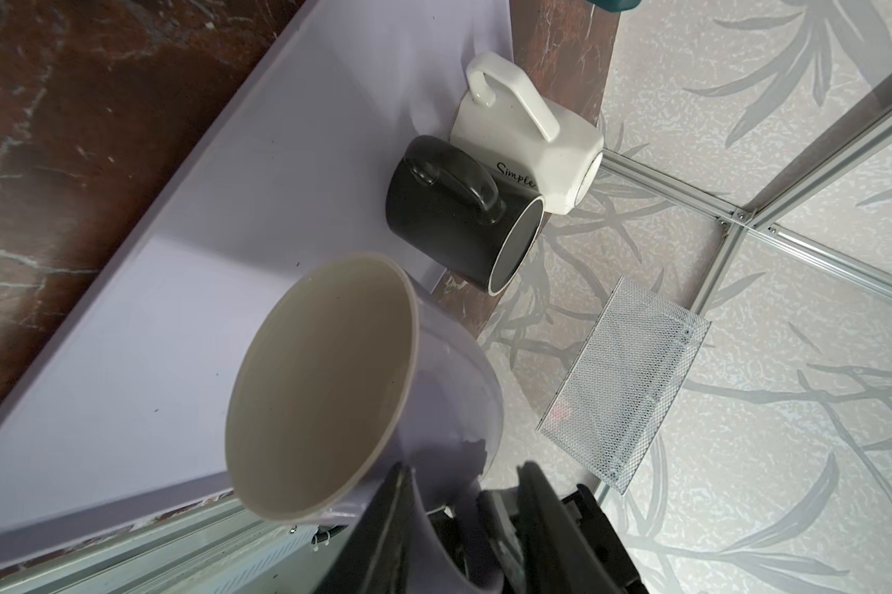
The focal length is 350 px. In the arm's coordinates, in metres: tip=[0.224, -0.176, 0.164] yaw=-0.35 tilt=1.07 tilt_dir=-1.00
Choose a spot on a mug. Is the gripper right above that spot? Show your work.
Mug: at (468, 217)
Where the gripper would land: (147, 223)
Gap right in the image ≈ 0.126 m
Gap up in the image ≈ -0.075 m
Image right, in the arm's axes = (cos(yaw), sin(yaw)) = (cos(-0.35), sin(-0.35)) = (0.939, -0.343)
Image up, in the arm's axes = (-sin(yaw), cos(yaw)) = (0.343, 0.939)
Move = gap right × image right + gap up × image up = 0.126 × (0.939, -0.343) + (-0.075) × (0.343, 0.939) = (0.093, -0.114) m
Target = tip + move = (0.224, -0.176) + (0.093, -0.114) = (0.317, -0.290) m
Length of the move = √(0.093² + (-0.114)²) = 0.147 m
Lined up (within 0.02 m)? 0.147 ≥ 0.02, so no
